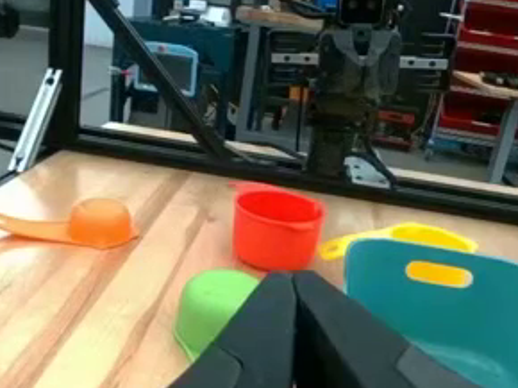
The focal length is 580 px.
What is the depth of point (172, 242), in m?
0.551
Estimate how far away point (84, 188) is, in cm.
65.9
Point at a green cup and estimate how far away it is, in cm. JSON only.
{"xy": [215, 295], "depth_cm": 38.6}
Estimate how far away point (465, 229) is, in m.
0.681
